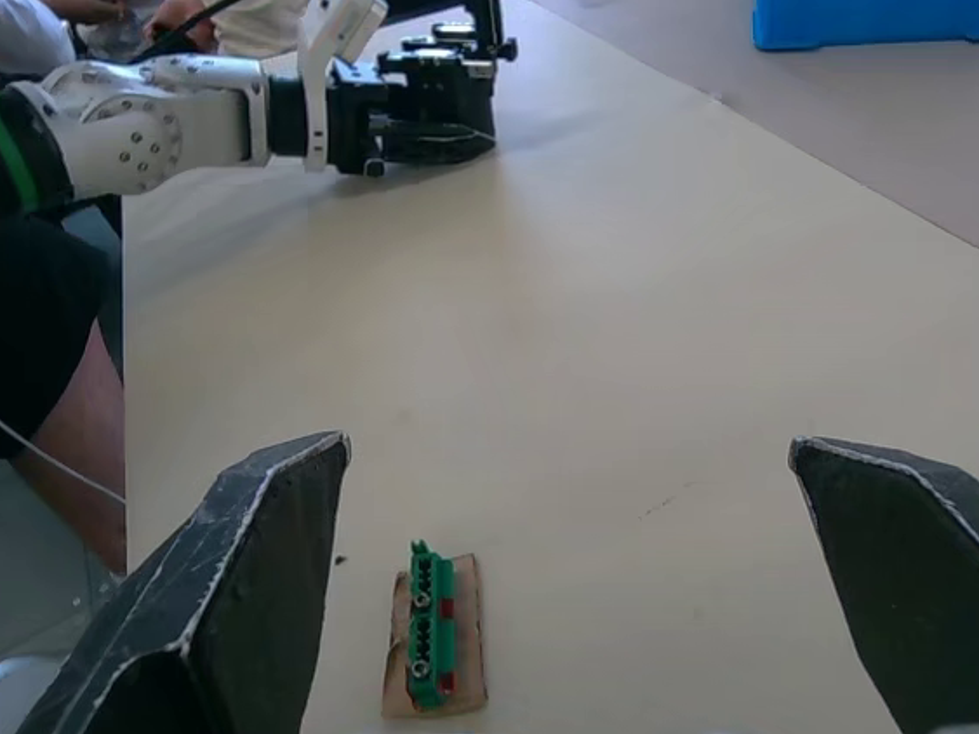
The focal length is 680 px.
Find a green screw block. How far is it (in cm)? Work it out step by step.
Pixel: (432, 647)
Endpoints: (431, 550), (431, 708)
Size in pixels = 708 - 550 = 158 px
True size ≈ 4.7 cm
Distance from the camera = focal length * true size / size in pixels = 680 * 4.7 / 158 = 20.2 cm
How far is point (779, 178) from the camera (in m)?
0.366
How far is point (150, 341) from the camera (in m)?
0.343
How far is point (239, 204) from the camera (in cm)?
43.5
